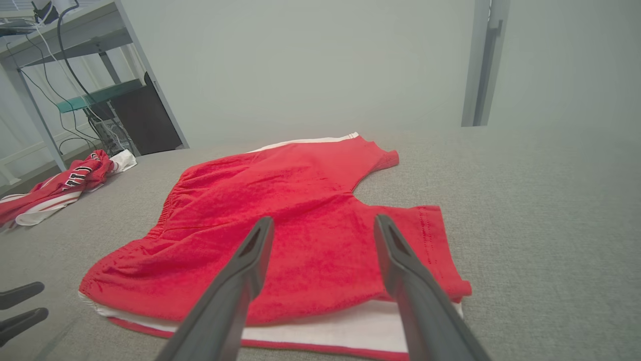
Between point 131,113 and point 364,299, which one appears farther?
point 131,113

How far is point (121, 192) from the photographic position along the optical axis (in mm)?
404

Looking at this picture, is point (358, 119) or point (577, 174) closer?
point (577, 174)

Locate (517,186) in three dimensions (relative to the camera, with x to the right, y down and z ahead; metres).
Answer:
(0.202, 0.006, 0.250)

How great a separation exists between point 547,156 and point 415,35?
0.445m

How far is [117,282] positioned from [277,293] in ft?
0.444

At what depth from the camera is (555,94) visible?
59.6cm

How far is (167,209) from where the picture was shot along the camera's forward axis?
11.12 inches

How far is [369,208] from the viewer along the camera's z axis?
24.0 cm

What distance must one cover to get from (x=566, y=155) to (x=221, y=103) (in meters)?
0.838

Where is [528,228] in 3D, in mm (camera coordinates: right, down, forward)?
(176, 40, 202)

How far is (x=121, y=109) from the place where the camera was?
1.342 meters

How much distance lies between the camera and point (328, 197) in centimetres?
26.1

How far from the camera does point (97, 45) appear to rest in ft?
4.140

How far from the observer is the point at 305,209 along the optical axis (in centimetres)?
25.3

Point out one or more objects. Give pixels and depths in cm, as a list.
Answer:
- metal rack [95, 93]: 119.4 cm

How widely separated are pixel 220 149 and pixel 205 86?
15.72 inches

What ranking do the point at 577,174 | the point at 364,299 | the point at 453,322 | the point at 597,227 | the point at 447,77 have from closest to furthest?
1. the point at 453,322
2. the point at 364,299
3. the point at 597,227
4. the point at 577,174
5. the point at 447,77
